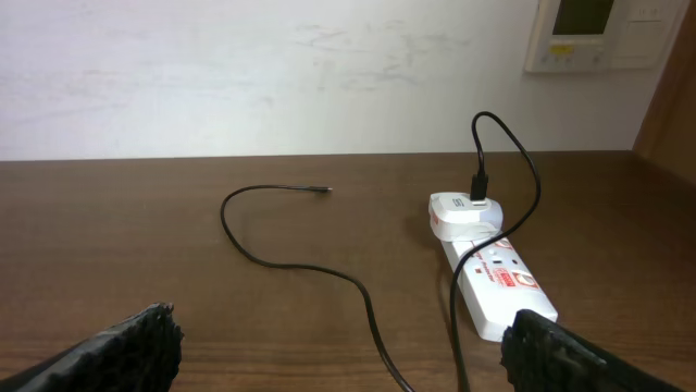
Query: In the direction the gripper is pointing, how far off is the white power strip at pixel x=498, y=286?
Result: Something like 175 mm.
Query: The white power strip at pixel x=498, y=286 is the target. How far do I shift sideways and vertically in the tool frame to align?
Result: It's 133 mm to the right and 129 mm down in the gripper's frame.
